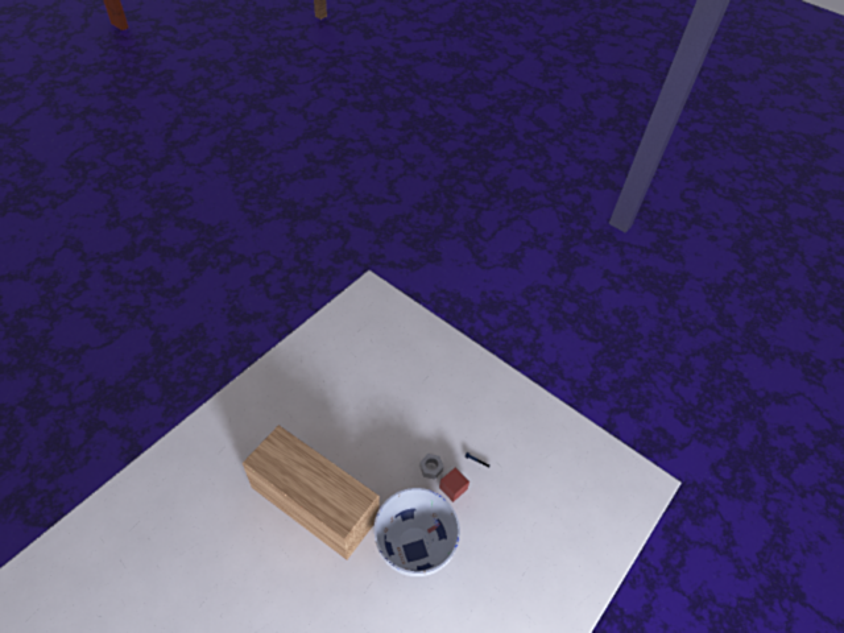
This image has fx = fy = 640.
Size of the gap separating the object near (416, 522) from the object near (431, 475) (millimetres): 52
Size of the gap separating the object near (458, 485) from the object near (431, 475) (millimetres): 13
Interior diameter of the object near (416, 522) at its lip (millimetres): 112
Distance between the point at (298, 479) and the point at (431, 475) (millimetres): 208
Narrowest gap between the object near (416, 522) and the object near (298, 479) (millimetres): 6
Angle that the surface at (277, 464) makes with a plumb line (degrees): 90
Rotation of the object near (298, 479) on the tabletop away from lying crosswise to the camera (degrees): 35
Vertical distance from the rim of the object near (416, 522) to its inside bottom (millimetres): 60
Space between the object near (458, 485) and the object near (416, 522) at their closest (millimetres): 31
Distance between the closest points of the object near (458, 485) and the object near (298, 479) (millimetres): 102
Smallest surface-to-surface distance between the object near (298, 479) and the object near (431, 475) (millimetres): 93
